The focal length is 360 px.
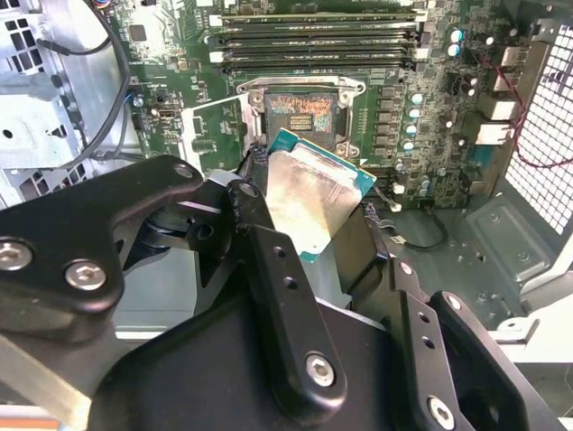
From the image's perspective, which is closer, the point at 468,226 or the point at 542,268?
the point at 542,268

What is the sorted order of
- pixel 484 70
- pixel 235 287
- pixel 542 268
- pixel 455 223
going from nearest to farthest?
pixel 235 287 → pixel 542 268 → pixel 484 70 → pixel 455 223

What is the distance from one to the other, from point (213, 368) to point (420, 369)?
0.04 meters

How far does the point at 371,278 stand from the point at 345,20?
0.21m

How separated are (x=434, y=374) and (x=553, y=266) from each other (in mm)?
192

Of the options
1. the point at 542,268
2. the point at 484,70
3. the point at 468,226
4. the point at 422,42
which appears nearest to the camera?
the point at 542,268

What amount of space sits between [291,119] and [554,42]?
0.607ft

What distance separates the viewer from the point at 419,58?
0.25 m

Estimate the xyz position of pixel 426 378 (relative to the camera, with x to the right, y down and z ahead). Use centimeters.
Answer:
(2.8, 3.3, 7.3)

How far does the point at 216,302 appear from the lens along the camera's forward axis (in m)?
0.09

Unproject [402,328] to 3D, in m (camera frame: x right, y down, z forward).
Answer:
(0.028, 0.027, 0.086)

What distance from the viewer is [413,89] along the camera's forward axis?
0.28 m

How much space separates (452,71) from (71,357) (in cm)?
30.3

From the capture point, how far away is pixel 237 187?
0.11m

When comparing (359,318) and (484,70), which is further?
(484,70)

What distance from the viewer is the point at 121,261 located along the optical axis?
8.8cm

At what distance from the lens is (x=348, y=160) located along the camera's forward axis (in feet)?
1.05

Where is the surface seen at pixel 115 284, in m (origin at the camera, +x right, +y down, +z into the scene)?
(-0.030, 0.012, 0.062)

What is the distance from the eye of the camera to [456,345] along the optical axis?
4.00 inches

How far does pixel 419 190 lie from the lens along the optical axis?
33.6 cm

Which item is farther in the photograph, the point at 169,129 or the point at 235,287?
the point at 169,129

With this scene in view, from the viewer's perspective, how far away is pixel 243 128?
0.31 metres

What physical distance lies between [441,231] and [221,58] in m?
0.23
